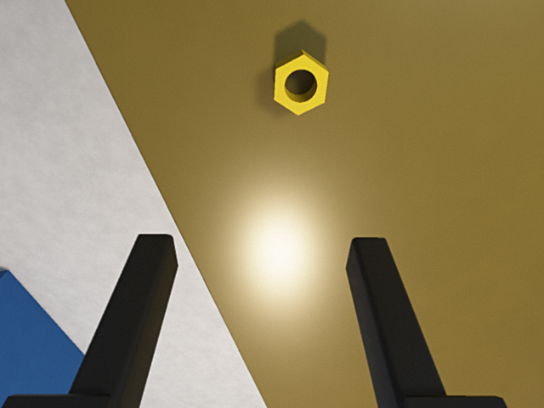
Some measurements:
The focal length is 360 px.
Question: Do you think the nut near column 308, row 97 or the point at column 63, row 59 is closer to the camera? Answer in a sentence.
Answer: The nearer to the camera, of the nut near column 308, row 97 and the point at column 63, row 59, is the nut near column 308, row 97.

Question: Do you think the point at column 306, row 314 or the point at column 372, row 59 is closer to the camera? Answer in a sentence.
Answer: The nearer to the camera, of the point at column 306, row 314 and the point at column 372, row 59, is the point at column 372, row 59.

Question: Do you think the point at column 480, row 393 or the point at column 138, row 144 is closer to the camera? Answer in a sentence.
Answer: The nearer to the camera, of the point at column 480, row 393 and the point at column 138, row 144, is the point at column 138, row 144.

